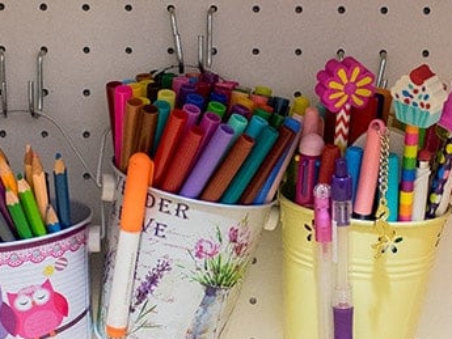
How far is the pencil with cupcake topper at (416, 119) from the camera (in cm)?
90.3
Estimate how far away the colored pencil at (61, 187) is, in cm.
93.8
